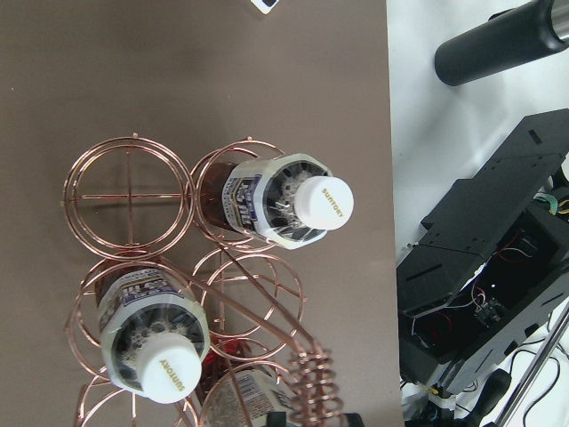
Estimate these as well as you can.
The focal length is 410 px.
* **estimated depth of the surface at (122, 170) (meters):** 0.401
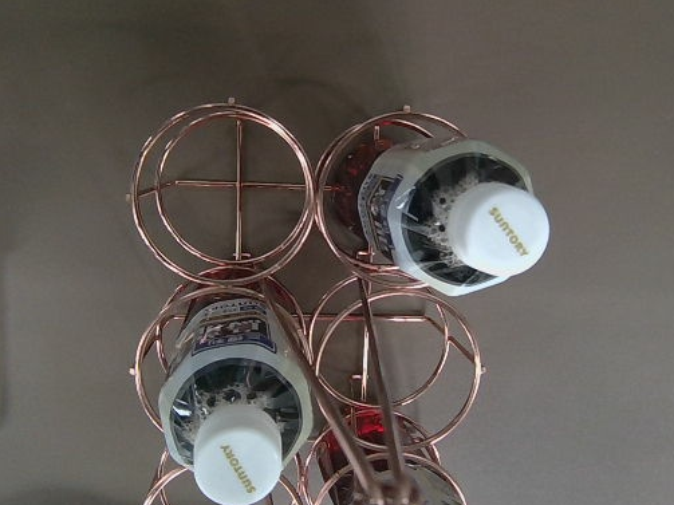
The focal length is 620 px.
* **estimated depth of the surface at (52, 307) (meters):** 0.412
